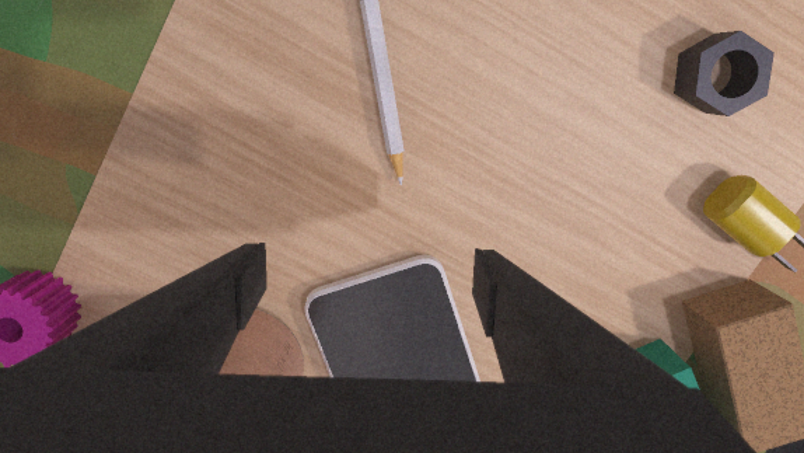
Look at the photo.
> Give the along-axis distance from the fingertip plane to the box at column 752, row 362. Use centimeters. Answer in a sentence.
Projected onto the approach axis, the distance from the fingertips to the box at column 752, row 362 comes to 5.6 cm.
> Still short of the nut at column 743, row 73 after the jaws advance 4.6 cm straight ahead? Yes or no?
yes
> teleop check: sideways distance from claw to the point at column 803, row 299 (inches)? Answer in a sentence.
With respect to the gripper tips, the lateral displacement of the point at column 803, row 299 is 8.8 in to the right.
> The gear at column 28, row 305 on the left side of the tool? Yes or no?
yes
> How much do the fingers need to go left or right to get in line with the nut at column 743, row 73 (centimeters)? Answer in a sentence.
The horizontal offset in the image from the tool tip to the nut at column 743, row 73 is 16.7 cm to the right.
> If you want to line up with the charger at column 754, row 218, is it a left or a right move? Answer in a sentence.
Compared with the jaws, the charger at column 754, row 218 is off to the right.
